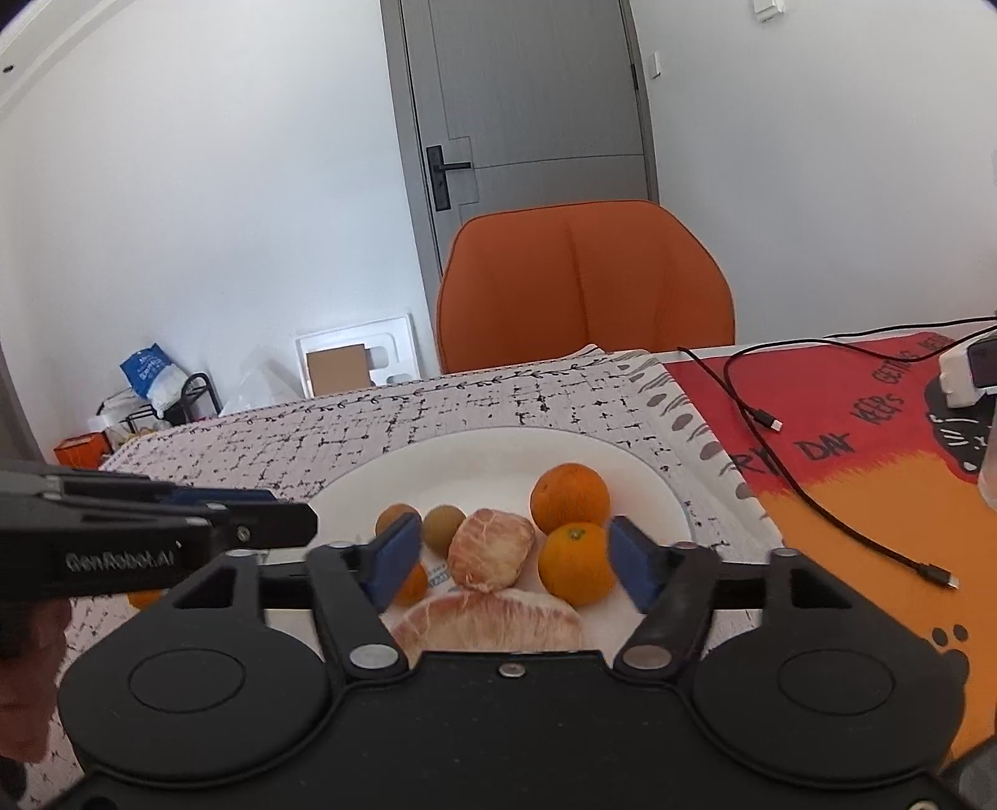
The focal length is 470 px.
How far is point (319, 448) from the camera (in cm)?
37.3
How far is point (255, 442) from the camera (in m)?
0.410
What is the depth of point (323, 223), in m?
1.476
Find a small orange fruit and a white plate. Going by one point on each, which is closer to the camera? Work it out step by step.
Small orange fruit: pixel (569, 493), depth ≈ 22.0 cm
White plate: pixel (493, 468), depth ≈ 27.8 cm
Compare the depths: 22.0 < 27.8
Closer: small orange fruit
